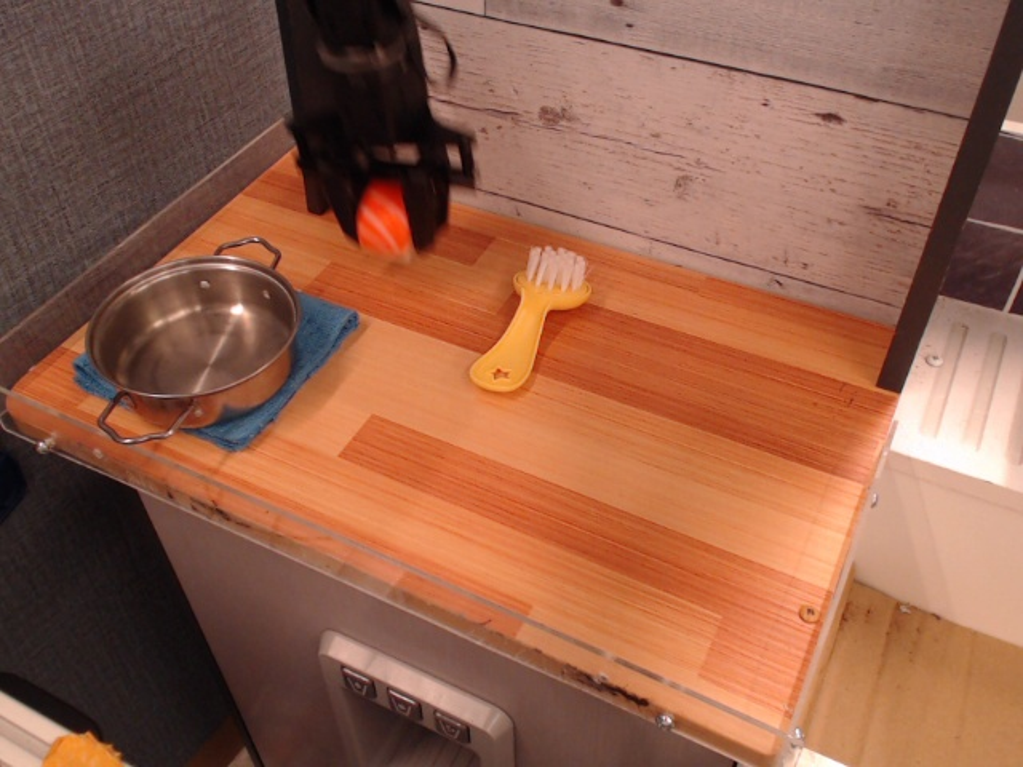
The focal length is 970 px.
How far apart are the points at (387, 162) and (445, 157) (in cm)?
3.0
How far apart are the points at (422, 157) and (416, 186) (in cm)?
1.5
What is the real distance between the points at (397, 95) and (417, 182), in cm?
4.3
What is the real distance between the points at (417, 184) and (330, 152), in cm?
5.2
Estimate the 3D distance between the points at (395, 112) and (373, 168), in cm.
3.8
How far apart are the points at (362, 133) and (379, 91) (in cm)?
2.7
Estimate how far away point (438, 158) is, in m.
0.484
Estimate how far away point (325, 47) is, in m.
0.452
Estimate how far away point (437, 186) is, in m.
0.489
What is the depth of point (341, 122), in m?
0.476
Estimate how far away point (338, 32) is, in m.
0.440
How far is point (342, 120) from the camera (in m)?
0.475
